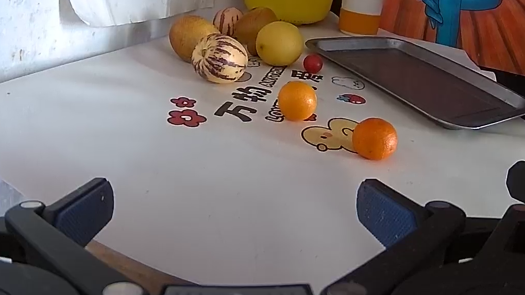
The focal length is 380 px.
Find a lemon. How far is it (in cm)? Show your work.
Position in the image: (278, 42)
Opposite edges: (255, 43), (303, 43)
Apparent size = 303 - 255 = 48 px
Real size ≈ 5.6 cm
Distance = focal length · real size / apparent size = 380 · 5.6 / 48 = 44.3 cm
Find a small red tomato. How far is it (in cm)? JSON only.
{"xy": [313, 63], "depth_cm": 43.5}
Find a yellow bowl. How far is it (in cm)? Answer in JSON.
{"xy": [302, 0], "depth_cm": 63.9}
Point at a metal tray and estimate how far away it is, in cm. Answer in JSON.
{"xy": [459, 98], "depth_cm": 39.8}
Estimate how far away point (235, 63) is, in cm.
35.7
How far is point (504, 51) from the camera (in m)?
0.888
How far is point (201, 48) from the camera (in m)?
0.366
